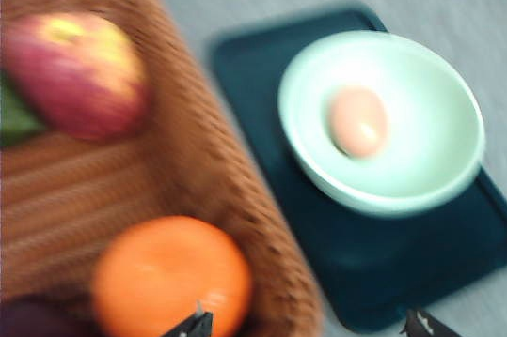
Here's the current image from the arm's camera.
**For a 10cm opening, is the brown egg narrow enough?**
Yes

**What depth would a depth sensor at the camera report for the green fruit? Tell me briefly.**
About 26.6cm.

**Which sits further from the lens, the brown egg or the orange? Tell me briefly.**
It's the brown egg.

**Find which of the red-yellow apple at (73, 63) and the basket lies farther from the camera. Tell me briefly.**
The basket, it's more distant.

